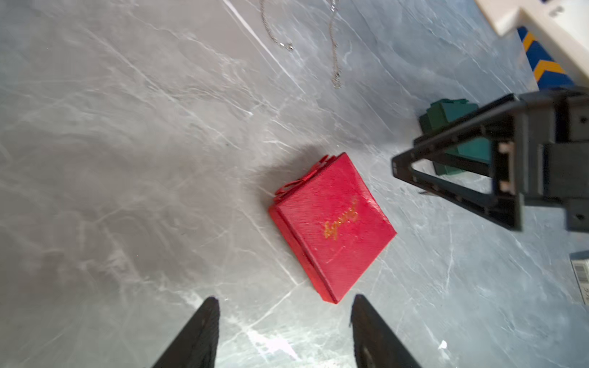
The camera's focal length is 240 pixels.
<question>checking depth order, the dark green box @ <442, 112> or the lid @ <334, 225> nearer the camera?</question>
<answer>The lid.</answer>
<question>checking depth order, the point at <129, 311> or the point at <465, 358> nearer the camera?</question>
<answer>The point at <129, 311>.</answer>
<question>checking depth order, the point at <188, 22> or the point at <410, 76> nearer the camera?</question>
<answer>The point at <188, 22>.</answer>
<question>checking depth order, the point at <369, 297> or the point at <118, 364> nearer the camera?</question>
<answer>The point at <118, 364>.</answer>
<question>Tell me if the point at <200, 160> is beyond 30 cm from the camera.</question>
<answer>No.</answer>
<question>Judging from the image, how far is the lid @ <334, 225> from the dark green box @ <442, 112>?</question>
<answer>22.2 cm.</answer>
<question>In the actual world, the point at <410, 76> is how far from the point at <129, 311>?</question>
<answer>40.8 cm.</answer>
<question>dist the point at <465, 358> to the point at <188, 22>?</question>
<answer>43.6 cm.</answer>
